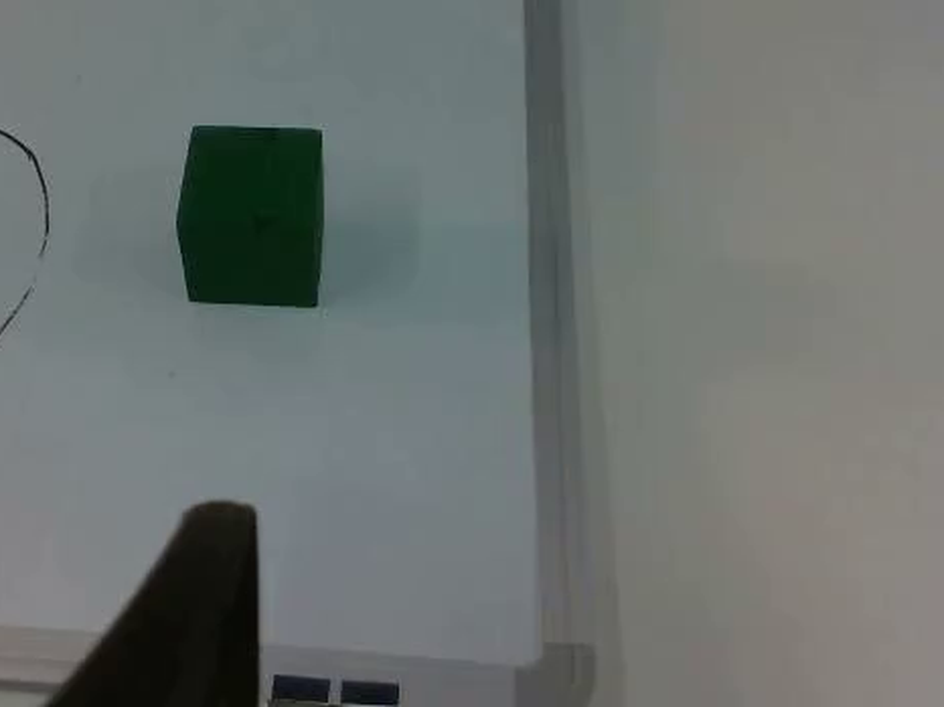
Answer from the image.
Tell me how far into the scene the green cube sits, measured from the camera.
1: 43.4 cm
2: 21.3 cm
1
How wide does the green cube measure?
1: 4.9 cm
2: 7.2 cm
1
